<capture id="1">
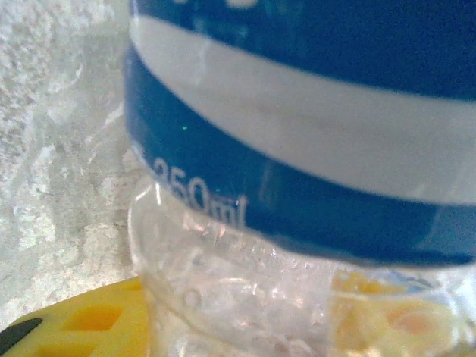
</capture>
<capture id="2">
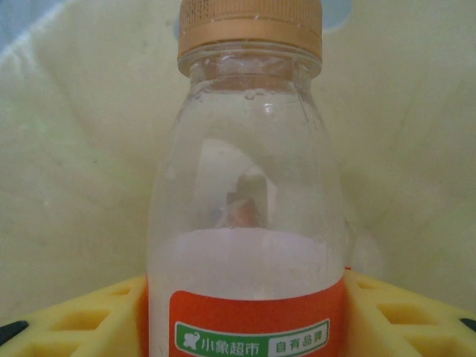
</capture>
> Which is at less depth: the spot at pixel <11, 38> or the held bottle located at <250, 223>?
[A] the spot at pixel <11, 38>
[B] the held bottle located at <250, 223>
B
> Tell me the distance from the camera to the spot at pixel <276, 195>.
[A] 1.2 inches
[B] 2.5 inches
B
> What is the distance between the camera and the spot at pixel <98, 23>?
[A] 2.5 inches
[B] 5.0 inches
B
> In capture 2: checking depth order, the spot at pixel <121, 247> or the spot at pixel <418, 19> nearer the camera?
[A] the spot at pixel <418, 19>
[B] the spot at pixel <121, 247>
A
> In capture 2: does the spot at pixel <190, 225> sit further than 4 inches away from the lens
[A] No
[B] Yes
A
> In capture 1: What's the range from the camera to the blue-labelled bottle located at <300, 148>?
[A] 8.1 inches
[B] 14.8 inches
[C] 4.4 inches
C
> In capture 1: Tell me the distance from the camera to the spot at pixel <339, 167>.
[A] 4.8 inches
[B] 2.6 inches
A
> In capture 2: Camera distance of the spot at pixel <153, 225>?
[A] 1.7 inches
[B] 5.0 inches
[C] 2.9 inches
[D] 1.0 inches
C
